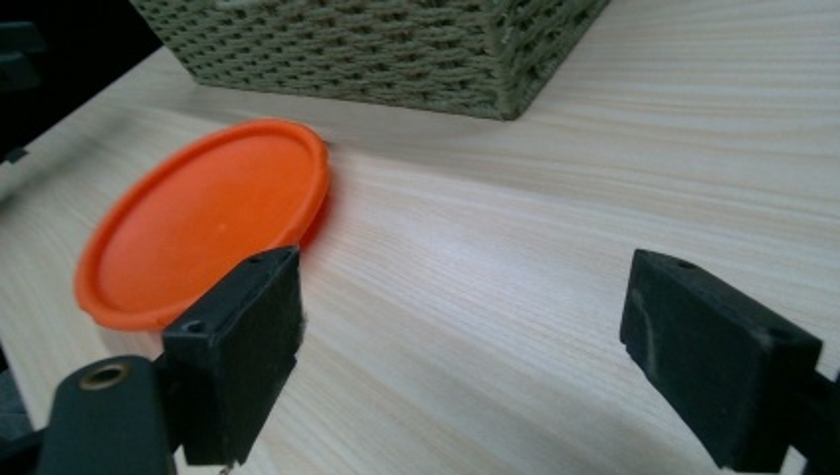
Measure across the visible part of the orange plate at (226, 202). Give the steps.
Real span ≈ 14.7 cm
Edges: (78, 298), (322, 144)
Span in pixels = √((322 - 78)² + (298 - 144)²) = 289 px
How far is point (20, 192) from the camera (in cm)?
43.9
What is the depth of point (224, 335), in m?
0.063
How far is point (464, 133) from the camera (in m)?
0.229
